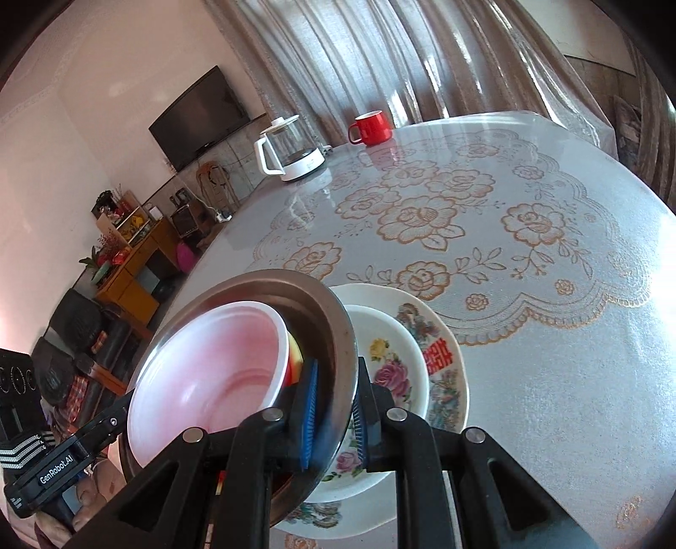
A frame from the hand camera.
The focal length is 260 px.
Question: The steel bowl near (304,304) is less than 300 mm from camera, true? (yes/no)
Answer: Yes.

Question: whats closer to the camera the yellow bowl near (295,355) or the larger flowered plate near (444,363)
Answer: The yellow bowl.

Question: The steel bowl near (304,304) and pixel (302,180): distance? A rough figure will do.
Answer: 575 mm.

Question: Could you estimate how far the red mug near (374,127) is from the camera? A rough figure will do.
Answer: 579 mm.

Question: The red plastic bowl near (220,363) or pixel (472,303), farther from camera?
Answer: Pixel (472,303).

